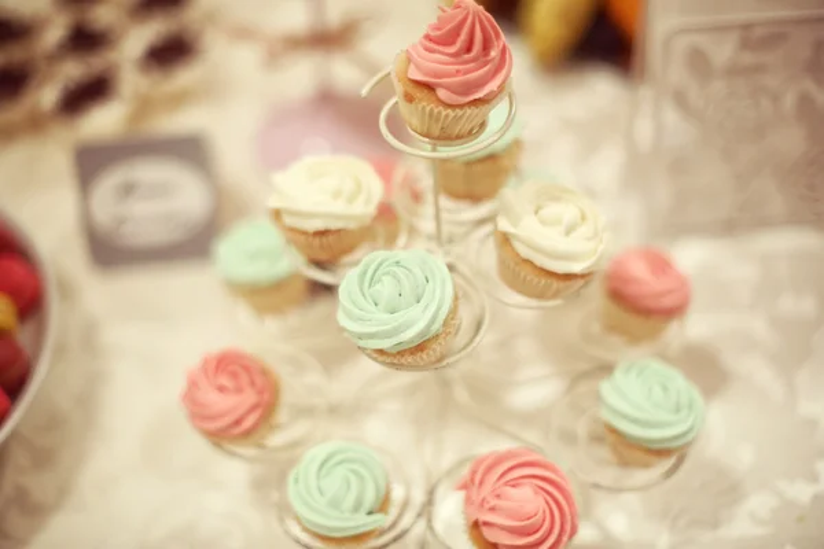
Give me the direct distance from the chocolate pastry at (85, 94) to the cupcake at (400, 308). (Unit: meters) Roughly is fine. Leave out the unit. 0.48
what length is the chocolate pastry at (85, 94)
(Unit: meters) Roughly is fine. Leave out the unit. 0.05
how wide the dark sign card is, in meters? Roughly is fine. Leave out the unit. 0.10
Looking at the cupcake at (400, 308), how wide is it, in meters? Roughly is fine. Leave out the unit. 0.06
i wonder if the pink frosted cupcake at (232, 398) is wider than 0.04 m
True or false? True.
